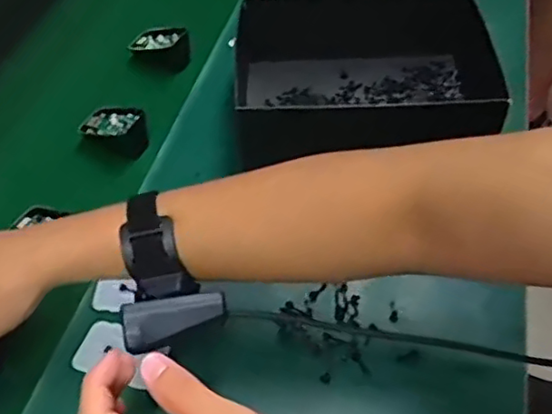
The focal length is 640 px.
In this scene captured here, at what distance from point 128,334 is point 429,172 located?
0.213 metres

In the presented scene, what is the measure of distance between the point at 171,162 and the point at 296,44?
195mm

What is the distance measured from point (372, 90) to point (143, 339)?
38.8cm

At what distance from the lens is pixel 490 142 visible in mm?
371

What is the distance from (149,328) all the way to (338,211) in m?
0.143

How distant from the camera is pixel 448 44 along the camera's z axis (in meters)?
0.676

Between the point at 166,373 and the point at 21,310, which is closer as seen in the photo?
the point at 166,373

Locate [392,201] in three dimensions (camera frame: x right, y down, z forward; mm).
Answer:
(67, -4, 375)

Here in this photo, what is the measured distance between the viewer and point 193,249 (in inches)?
15.85

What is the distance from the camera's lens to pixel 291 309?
51.0cm

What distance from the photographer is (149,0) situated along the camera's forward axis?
1.603 meters

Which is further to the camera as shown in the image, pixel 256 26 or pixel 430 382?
pixel 256 26

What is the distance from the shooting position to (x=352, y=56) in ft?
2.355

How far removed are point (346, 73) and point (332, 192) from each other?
0.362 meters

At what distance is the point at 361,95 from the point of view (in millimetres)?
675

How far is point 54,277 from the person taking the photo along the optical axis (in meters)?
0.420

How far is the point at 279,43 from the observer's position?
706mm

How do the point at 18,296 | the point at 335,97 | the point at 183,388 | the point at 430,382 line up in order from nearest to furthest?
the point at 183,388, the point at 18,296, the point at 430,382, the point at 335,97

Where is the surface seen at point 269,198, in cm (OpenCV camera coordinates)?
(-0.5, -0.5, 39.0)

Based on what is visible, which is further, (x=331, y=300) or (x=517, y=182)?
(x=331, y=300)

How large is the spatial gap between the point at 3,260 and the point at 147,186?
254 mm

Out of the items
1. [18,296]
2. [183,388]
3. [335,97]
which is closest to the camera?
[183,388]

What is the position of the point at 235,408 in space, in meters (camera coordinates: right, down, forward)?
(-0.021, 0.101, 0.322)
